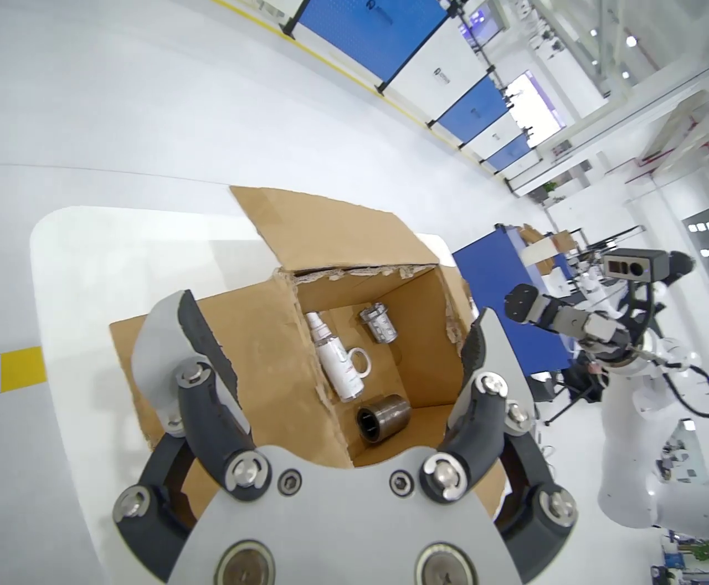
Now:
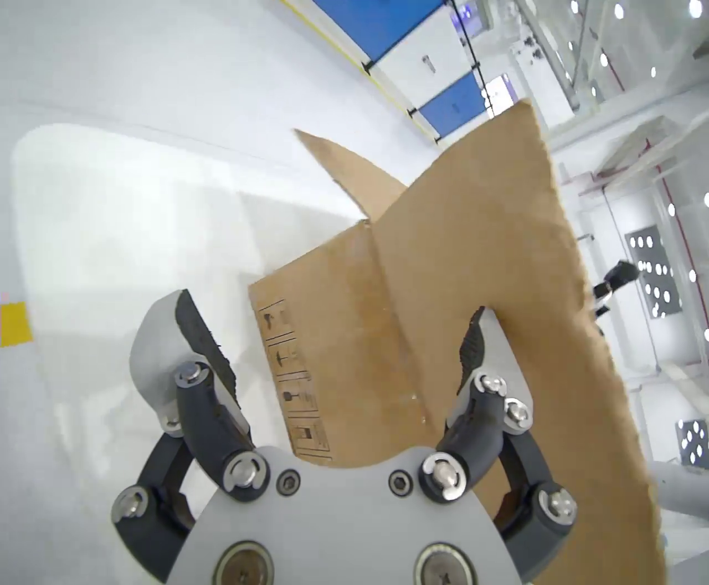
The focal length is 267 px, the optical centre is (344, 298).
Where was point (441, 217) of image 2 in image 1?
moved
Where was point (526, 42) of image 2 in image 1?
[544, 36]
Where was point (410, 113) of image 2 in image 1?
[428, 125]
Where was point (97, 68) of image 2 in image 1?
[130, 133]
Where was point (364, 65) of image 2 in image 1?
[377, 87]
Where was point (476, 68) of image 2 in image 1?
[492, 72]
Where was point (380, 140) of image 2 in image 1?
[399, 157]
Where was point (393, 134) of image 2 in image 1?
[413, 148]
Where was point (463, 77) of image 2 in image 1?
[479, 82]
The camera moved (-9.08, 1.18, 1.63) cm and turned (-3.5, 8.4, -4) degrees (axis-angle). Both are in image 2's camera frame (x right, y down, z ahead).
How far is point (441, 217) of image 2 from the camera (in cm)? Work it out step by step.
Same point in image 1: it moved, so can't triangulate
Depth by eye: about 13.9 cm
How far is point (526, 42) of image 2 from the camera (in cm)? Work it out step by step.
Same point in image 1: (544, 36)
Lens distortion: too large to triangulate
Depth by eye: about 466.7 cm
